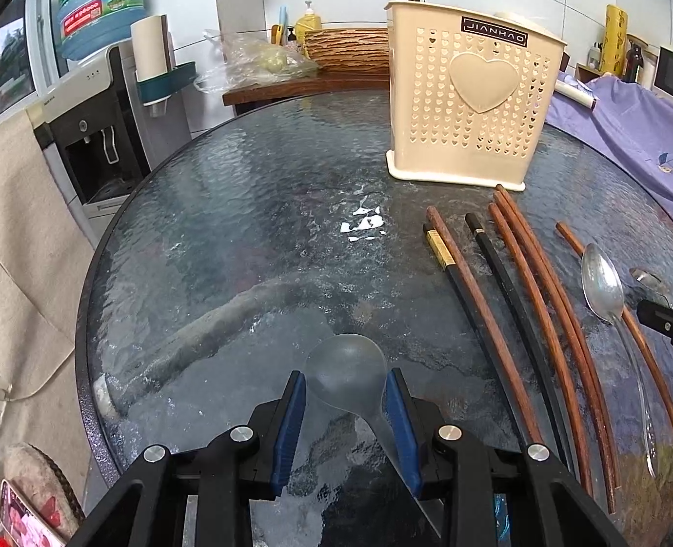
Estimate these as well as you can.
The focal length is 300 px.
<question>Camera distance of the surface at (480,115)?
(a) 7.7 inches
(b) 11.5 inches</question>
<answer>(a) 7.7 inches</answer>
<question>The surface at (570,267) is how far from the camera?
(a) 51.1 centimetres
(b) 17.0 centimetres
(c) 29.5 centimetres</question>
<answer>(b) 17.0 centimetres</answer>
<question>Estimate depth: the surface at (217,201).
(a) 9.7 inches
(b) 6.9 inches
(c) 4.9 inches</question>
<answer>(a) 9.7 inches</answer>
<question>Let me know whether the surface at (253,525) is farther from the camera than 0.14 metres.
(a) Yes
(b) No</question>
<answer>(b) No</answer>
